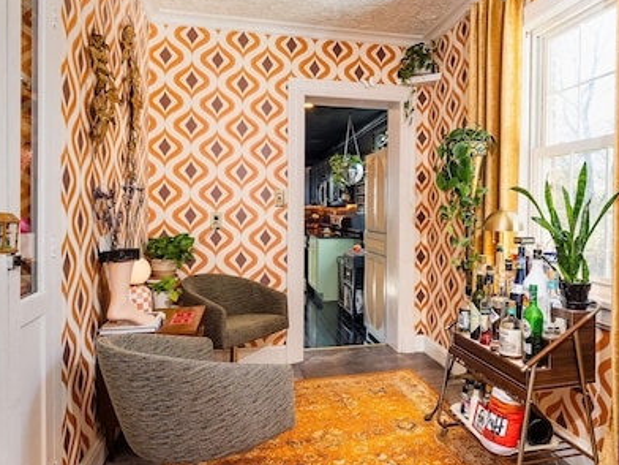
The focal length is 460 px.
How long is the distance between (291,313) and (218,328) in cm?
90

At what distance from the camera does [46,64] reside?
1.77 metres

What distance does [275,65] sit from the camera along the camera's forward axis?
12.8ft

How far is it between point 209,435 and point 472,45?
2.73 m

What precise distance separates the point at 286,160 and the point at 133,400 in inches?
98.9

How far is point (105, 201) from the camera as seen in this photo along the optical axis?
8.45ft

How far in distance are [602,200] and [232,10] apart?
2.97 meters

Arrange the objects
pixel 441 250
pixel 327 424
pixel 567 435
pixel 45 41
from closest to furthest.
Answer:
pixel 45 41 → pixel 567 435 → pixel 327 424 → pixel 441 250

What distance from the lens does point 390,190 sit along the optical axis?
4.25 meters

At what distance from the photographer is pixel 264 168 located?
3945 mm

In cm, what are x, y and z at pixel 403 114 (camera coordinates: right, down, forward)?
(85, -105, 401)

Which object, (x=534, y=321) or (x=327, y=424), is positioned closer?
(x=534, y=321)

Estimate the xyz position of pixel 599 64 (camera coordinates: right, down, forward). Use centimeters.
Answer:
(149, -87, 217)

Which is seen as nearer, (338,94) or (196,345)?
(196,345)

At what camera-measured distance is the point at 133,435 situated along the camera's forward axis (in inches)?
72.4

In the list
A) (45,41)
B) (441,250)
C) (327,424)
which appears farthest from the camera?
(441,250)

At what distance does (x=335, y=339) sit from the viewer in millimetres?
5016

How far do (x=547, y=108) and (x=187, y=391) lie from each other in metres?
2.42

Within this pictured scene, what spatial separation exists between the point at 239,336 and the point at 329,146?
7029mm

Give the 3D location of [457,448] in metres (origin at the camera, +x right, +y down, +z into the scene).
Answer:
(0.81, 1.16, 2.46)

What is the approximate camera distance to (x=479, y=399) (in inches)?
91.9

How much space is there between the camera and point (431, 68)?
3.74 m

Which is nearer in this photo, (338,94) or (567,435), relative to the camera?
(567,435)
